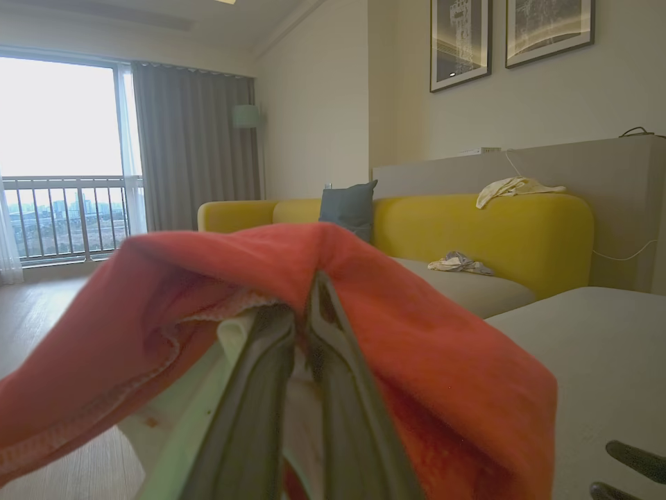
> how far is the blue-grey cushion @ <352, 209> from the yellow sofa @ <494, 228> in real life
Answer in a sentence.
The actual distance between the yellow sofa @ <494, 228> and the blue-grey cushion @ <352, 209> is close to 0.80 meters.
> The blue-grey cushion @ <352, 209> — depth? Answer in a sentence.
The z-distance from the camera to the blue-grey cushion @ <352, 209> is 1.99 meters.
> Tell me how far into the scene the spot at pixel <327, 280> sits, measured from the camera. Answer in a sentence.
The estimated depth of the spot at pixel <327, 280> from the camera is 0.10 meters.
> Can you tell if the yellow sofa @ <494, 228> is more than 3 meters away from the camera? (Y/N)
N
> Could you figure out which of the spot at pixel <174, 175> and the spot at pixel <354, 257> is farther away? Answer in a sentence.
Of the spot at pixel <174, 175> and the spot at pixel <354, 257>, the more distant from the viewpoint is the spot at pixel <174, 175>.
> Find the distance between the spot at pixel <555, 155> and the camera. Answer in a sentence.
The photo places the spot at pixel <555, 155> at a depth of 1.48 meters.
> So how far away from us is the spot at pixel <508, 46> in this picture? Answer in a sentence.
The camera is separated from the spot at pixel <508, 46> by 1.82 meters.
